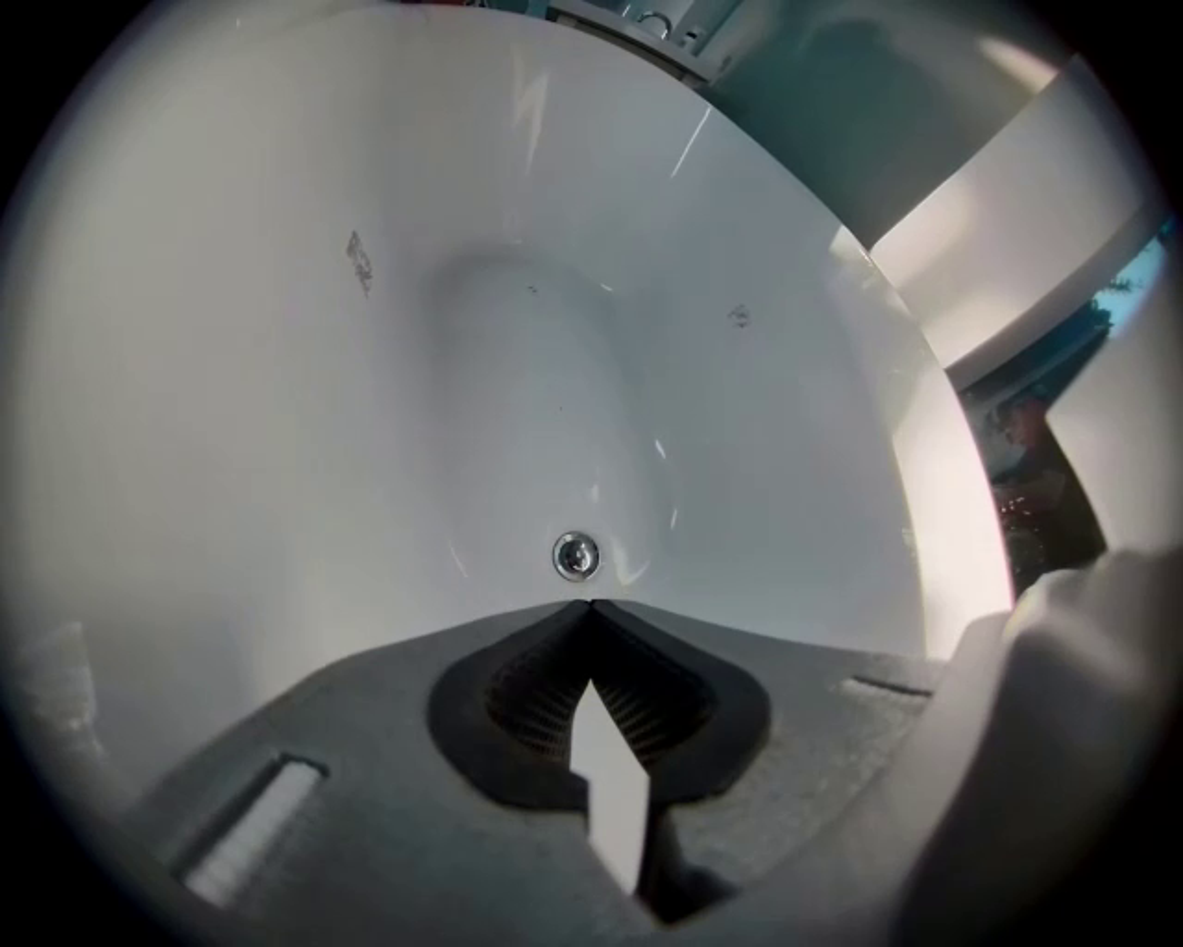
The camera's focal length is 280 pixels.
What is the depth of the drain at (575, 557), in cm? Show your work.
Actual span ≈ 6.6 cm
Edges: (575, 533), (575, 581)
Span in the image = 581 - 533 = 48 px
Depth = focal length · actual span / span in the image = 280 · 6.6 / 48 = 38.5 cm
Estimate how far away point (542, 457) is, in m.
0.407
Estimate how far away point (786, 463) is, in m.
0.327
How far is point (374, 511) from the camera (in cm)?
29.1
